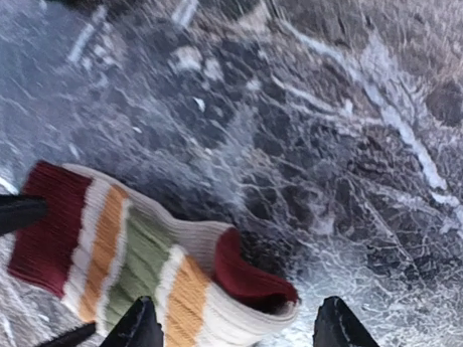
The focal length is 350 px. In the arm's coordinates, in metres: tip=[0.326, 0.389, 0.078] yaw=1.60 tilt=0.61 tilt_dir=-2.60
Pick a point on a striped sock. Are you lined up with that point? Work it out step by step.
Striped sock: pixel (108, 247)
Where the gripper would land if lowered vertically: (277, 272)
Gap right in the image ≈ -0.084 m
Gap up in the image ≈ -0.002 m
Image right, in the arm's axes = (cos(yaw), sin(yaw)) = (cos(1.60), sin(1.60)) = (-0.029, 1.000)
Image up, in the arm's axes = (-sin(yaw), cos(yaw)) = (-1.000, -0.029)
Move = gap right × image right + gap up × image up = -0.084 × (-0.029, 1.000) + (-0.002) × (-1.000, -0.029) = (0.004, -0.084) m
New position = tip + move = (0.326, 0.389) + (0.004, -0.084) = (0.330, 0.305) m
Length of the move = √(0.004² + (-0.084)²) = 0.084 m
Lined up (within 0.02 m)? 0.084 ≥ 0.02, so no
